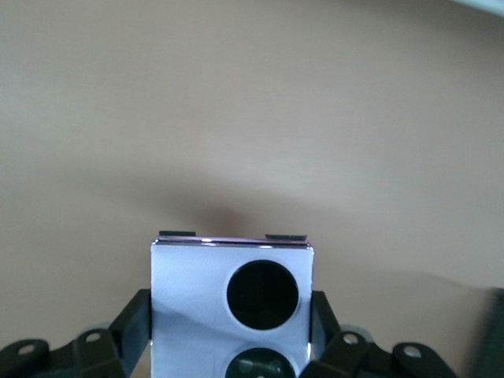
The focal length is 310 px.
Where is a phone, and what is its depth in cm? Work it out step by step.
Pixel: (231, 297)
Opposite edges: (152, 304), (309, 304)
Size in pixels = 309 - 152 = 157 px
Physical size ≈ 7.3 cm
Depth = focal length · physical size / size in pixels = 310 · 7.3 / 157 = 14.4 cm
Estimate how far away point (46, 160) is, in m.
0.310
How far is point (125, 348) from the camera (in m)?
0.118
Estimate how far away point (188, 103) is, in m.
0.307
